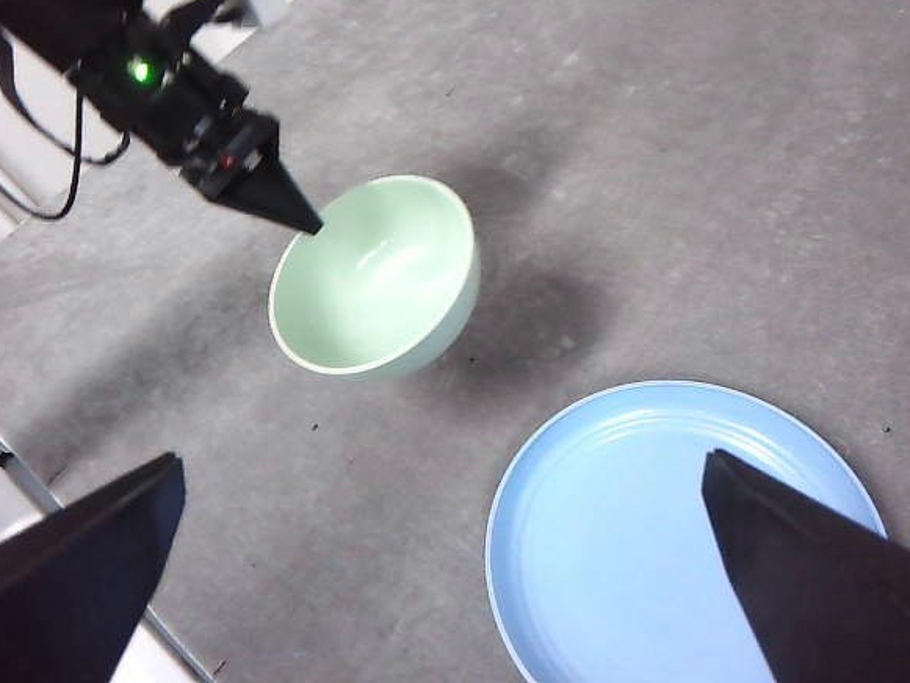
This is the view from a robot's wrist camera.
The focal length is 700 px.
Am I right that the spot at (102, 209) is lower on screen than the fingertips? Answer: no
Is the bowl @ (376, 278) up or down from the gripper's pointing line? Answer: down
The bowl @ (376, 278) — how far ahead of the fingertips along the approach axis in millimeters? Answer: 356 millimeters
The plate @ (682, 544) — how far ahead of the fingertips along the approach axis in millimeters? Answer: 211 millimeters
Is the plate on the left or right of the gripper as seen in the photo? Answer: right
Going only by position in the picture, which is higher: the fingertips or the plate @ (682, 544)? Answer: the fingertips
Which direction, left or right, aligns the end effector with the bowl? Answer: left
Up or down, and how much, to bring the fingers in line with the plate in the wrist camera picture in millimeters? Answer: down: 191 millimeters
